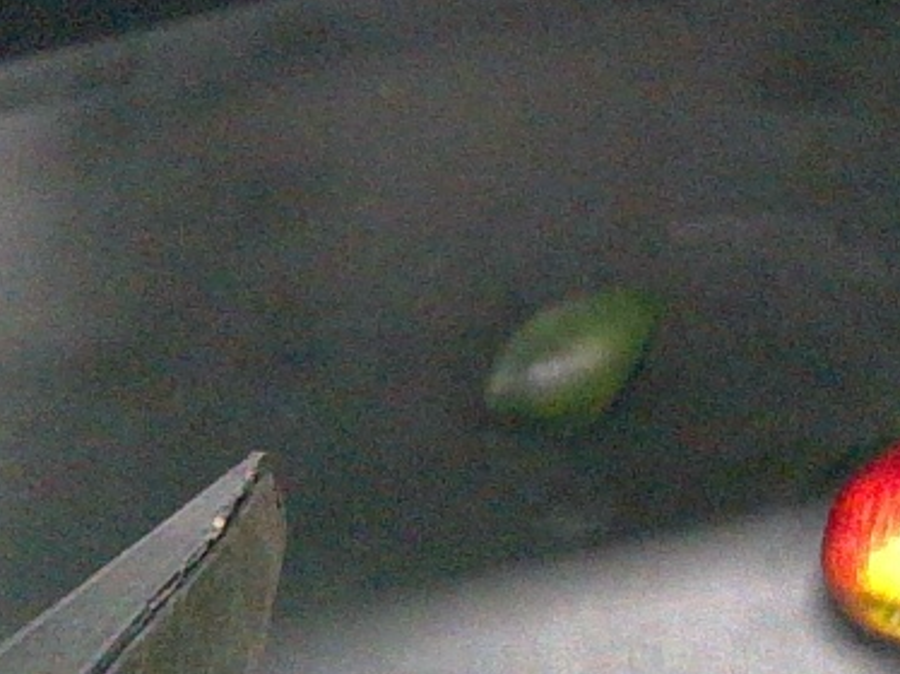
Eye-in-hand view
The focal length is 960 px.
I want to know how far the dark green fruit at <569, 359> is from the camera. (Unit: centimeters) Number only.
46.3

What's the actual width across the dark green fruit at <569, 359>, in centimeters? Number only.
6.0

